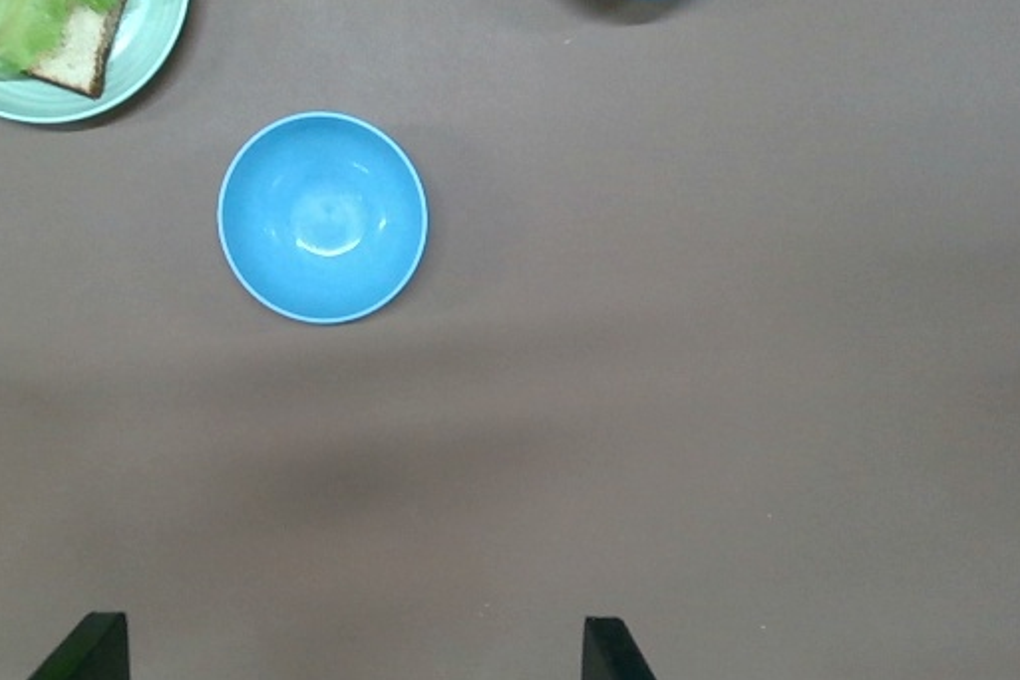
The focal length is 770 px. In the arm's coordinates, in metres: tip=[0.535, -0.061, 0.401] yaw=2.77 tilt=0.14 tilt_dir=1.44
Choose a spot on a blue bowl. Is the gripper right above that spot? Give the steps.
Blue bowl: pixel (325, 209)
Where the gripper would land: (374, 303)
Error right in the image ≈ -0.033 m
Error up in the image ≈ 0.068 m
Image right, in the arm's axes = (cos(yaw), sin(yaw)) = (cos(2.77), sin(2.77)) = (-0.932, 0.363)
Image up, in the arm's axes = (-sin(yaw), cos(yaw)) = (-0.363, -0.932)
Move = error right × image right + error up × image up = -0.033 × (-0.932, 0.363) + 0.068 × (-0.363, -0.932) = (0.006, -0.075) m
Goal = tip + move = (0.535, -0.061) + (0.006, -0.075) = (0.541, -0.136) m
Distance to move = √(0.006² + (-0.075)²) = 0.075 m
Lined up (within 0.02 m)? 0.075 ≥ 0.02, so no
